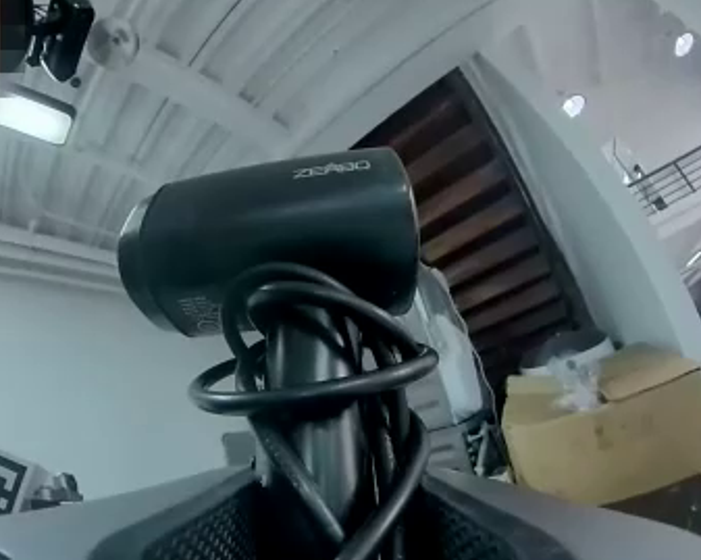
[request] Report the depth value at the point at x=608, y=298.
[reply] About 1.433 m.
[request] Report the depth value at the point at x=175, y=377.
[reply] About 2.179 m.
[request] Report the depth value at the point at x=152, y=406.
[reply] About 1.925 m.
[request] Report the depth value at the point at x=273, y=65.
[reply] About 1.425 m.
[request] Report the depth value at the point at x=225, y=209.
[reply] About 0.102 m.
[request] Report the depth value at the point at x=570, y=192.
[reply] About 1.279 m.
